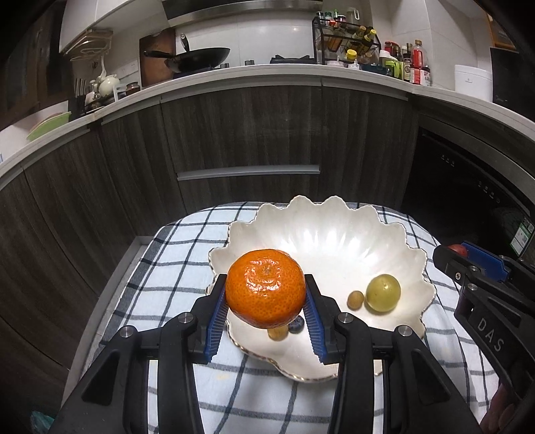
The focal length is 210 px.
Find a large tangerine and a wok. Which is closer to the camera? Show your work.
Large tangerine: at (265, 287), depth ≈ 9.2 cm
Wok: at (200, 56), depth ≈ 62.9 cm
Compare the depths: 9.2 < 62.9
Closer to the camera: large tangerine
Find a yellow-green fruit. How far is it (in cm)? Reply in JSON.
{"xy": [383, 293], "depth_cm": 20.5}
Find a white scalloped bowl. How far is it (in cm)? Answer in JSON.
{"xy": [334, 240], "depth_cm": 32.6}
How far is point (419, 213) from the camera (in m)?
0.645
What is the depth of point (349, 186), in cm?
79.3
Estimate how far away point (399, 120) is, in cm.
59.0
